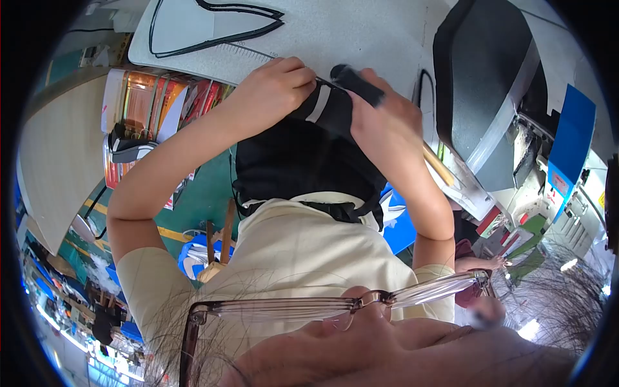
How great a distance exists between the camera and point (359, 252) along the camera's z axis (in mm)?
229

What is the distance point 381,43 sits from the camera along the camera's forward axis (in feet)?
0.710

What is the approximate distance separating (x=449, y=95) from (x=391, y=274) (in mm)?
209

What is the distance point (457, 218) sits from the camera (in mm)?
1082

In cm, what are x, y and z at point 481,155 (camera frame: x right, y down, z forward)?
(18.2, -5.4, 15.9)

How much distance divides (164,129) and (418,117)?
61.4cm

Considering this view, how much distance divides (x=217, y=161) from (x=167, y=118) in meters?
0.626

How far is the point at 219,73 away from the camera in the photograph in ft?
0.677

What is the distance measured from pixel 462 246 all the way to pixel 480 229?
0.471 metres

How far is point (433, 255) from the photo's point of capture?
0.908ft

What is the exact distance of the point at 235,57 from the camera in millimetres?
197

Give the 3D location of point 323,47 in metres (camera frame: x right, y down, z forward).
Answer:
(0.008, -0.221, 0.215)

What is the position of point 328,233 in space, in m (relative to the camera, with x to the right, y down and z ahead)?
(0.013, 0.036, 0.241)

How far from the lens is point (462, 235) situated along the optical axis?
116.2 cm

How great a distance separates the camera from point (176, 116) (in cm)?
40.5

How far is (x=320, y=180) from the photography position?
0.349m
